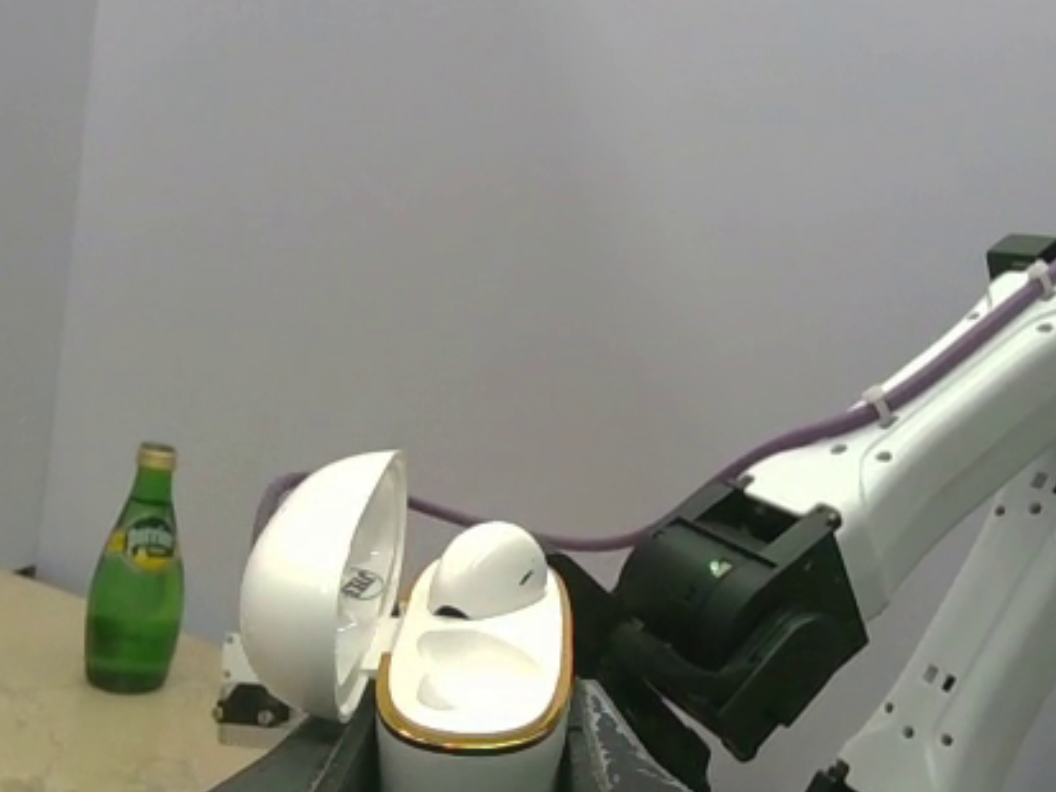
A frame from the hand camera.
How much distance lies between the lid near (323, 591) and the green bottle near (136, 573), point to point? 66.4 centimeters
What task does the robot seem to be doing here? It seems to be handling an open earbud case held up close to the camera.
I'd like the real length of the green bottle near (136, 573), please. 16.4 centimeters
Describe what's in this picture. An open white earbud case with a gold rim and one earbud in it is held in front of the camera, with a green bottle on a beige table to the left and a white and black robot arm with a purple cable to the right, against a plain grey wall.
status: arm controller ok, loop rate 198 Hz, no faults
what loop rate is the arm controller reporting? The arm controller is reporting a loop rate of 198 Hz.
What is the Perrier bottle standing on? a beige tabletop
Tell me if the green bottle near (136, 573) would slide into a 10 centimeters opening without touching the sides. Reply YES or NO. YES
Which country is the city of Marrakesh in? Marrakesh is in Morocco.
